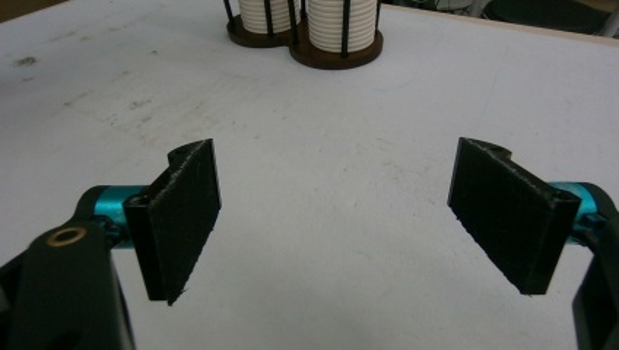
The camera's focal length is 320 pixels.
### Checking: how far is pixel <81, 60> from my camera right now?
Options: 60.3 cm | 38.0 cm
38.0 cm

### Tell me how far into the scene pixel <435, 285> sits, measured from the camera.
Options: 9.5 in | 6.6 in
6.6 in

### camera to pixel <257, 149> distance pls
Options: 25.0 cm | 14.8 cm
25.0 cm

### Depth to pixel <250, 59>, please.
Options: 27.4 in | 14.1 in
14.1 in

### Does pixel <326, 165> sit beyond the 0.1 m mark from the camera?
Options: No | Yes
Yes

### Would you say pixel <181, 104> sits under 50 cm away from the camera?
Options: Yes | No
Yes

